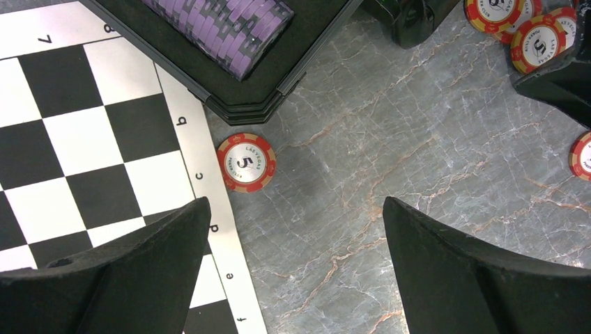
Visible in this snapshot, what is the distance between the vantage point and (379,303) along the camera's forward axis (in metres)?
0.234

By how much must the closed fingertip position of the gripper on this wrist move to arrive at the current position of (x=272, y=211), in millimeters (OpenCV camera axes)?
(-18, 12, 62)

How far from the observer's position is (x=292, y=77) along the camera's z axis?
14.0cm

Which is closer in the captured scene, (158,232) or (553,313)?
(553,313)

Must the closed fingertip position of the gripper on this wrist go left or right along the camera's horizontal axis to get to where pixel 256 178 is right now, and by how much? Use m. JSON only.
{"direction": "left", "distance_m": 0.027}

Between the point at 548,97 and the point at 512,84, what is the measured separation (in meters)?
0.032

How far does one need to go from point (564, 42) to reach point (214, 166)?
0.257m

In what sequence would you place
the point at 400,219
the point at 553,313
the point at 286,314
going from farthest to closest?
the point at 286,314 > the point at 400,219 > the point at 553,313

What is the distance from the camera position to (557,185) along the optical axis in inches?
9.26

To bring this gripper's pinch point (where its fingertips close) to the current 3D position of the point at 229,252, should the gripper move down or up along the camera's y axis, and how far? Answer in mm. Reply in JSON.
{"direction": "down", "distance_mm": 41}

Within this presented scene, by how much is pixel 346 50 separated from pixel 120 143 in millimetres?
157

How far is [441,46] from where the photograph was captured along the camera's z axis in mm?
205

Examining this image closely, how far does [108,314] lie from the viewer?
0.069 meters

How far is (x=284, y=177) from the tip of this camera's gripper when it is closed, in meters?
0.060

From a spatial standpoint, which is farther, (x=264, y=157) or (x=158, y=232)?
(x=264, y=157)

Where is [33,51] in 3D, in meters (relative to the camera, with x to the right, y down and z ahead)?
(-0.157, -0.068, 0.176)

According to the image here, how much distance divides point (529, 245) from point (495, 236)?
33 millimetres

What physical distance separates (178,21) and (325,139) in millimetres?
114

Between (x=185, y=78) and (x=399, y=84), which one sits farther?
(x=399, y=84)

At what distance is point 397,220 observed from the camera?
0.418ft

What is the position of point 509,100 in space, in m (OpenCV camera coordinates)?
(0.152, -0.049, 0.218)

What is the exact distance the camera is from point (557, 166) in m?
0.232

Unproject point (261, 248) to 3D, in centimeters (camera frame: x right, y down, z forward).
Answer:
(-2.7, 5.7, 21.5)

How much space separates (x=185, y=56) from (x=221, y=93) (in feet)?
0.075

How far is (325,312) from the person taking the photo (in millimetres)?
229

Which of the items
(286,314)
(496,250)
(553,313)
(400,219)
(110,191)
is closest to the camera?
(553,313)

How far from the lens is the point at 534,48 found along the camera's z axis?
0.207 m
